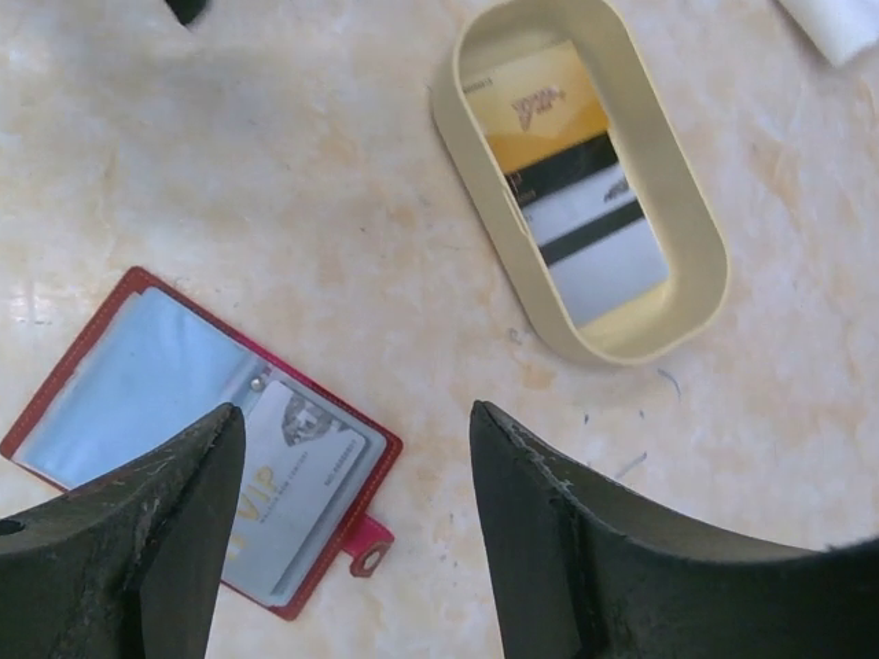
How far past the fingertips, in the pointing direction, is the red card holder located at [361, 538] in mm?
31
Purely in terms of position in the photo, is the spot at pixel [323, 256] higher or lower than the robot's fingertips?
higher
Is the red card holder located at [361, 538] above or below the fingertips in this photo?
below
